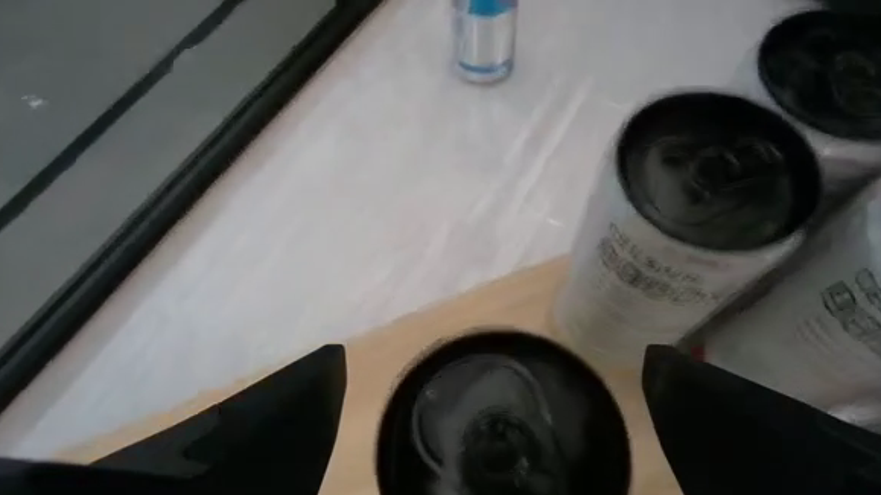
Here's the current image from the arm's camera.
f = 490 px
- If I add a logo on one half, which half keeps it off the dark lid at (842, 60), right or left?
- Left
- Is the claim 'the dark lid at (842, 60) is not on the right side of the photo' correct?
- No
